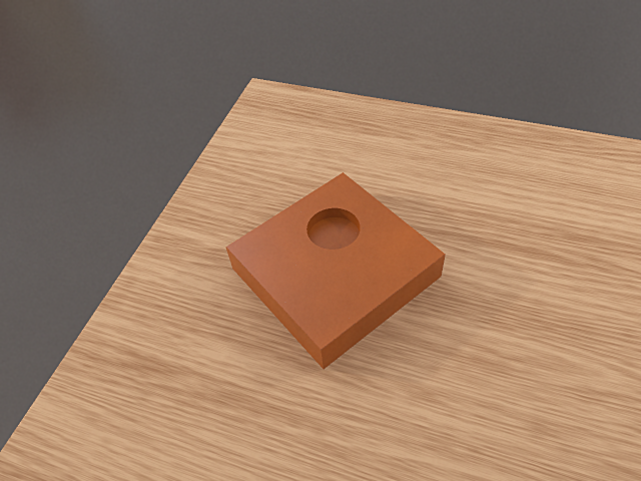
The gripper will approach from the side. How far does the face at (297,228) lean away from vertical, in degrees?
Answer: approximately 90 deg
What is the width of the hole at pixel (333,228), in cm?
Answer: approximately 5 centimeters
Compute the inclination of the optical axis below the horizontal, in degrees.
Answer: approximately 52 deg
